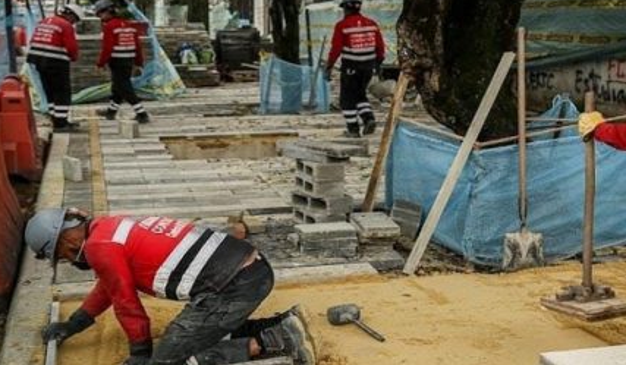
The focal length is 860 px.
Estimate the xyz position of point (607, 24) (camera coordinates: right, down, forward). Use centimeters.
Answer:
(432, -232, 1253)

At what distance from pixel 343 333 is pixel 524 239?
1863 mm

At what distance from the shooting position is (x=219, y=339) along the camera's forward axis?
4.37 m

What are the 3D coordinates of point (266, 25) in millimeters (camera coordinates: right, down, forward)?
(-2061, -6917, 38164)

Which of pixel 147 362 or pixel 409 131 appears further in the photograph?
pixel 409 131

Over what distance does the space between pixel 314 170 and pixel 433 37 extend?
6.48 ft

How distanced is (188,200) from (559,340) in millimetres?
4407

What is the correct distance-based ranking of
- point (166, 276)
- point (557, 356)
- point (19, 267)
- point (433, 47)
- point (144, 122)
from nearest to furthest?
point (557, 356) → point (166, 276) → point (19, 267) → point (433, 47) → point (144, 122)

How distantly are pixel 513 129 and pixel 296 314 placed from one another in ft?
14.1

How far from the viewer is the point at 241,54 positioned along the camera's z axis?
2288cm

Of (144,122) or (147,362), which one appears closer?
(147,362)

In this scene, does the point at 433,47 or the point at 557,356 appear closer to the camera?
the point at 557,356

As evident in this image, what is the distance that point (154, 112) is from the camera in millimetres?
15231

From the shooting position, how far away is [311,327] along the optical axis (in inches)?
188

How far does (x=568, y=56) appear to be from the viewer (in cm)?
1339

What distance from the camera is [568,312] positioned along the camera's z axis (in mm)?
5101

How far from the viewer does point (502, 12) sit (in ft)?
27.6

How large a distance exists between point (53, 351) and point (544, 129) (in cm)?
440

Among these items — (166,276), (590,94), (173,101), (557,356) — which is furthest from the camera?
(173,101)

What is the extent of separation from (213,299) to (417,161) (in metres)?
3.05

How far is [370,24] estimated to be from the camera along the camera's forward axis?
1172cm

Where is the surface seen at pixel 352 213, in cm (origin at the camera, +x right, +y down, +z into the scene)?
(33, 25, 712)

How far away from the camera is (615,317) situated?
202 inches
